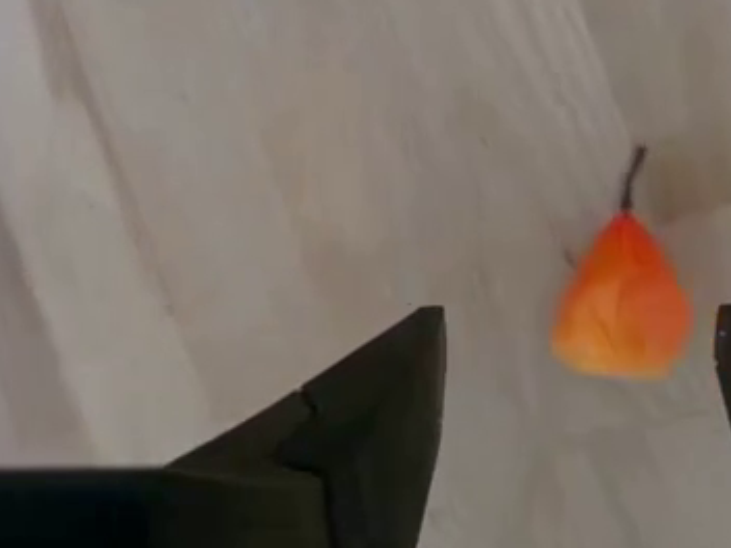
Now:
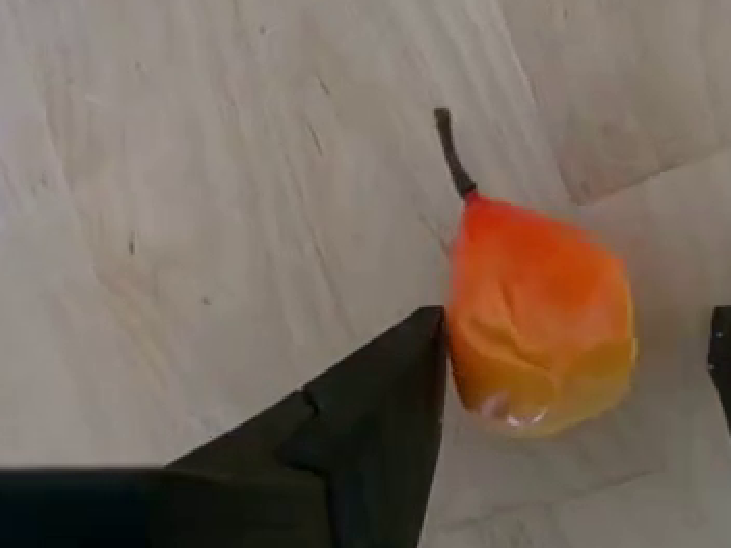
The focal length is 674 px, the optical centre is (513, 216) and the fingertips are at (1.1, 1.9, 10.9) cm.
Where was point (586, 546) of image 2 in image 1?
[662, 458]
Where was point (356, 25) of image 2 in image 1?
[504, 95]
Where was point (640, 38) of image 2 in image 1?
[710, 106]
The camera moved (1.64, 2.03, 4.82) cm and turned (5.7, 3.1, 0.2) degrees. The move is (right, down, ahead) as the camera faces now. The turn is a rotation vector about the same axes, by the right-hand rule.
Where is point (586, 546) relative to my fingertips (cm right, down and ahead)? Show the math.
In image 1: (662, 458)
Lens distortion: small
Without the rotation = (662, 458) rotated by (-5.7, -3.1, -0.2) degrees = (631, 533)
Disparity in x = 631 - 586 = 45 px
Pixels from centre = 631 - 513 = 118 px
Depth = (focal length * move right - pixels from centre * move ahead) / disparity = (674 * 1.64 - 118 * 4.82) / 45 = (1105.36 - 568.76) / 45 = 536.6 / 45 = 11.9 cm
Right of the camera = (x - centre x) * depth / focal length = (586 - 513) * 11.9 / 674 = 1.3 cm
Down from the camera = (y - centre y) * depth / focal length = (546 - 216) * 11.9 / 674 = 5.8 cm
From the fingertips = (right, down, depth) - fingertips = (1.3, 5.8, 11.9) - (1.1, 1.9, 10.9) = (0.2, 3.9, 1.0) cm
Is that point where the fingertips would close? no
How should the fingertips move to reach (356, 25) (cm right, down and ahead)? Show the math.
In image 1: (504, 95)
Lens distortion: small
Without the rotation = (504, 95) rotated by (-5.7, -3.1, -0.2) degrees = (467, 163)
Disparity in y = 163 - 25 = 138 px
Pixels from centre = 163 - 216 = -53 px
Depth = (focal length * move down - pixels from centre * move ahead) / disparity = (674 * 2.03 - (-53) * 4.82) / 138 = (1368.22 - (-255.46)) / 138 = 1623.68 / 138 = 11.8 cm
Right of the camera = (x - centre x) * depth / focal length = (356 - 513) * 11.8 / 674 = -2.7 cm
Down from the camera = (y - centre y) * depth / focal length = (25 - 216) * 11.8 / 674 = -3.3 cm
From the fingertips = (right, down, depth) - fingertips = (-2.7, -3.3, 11.8) - (1.1, 1.9, 10.9) = (-3.8, -5.2, 0.9) cm
Is that point where the fingertips would close? no
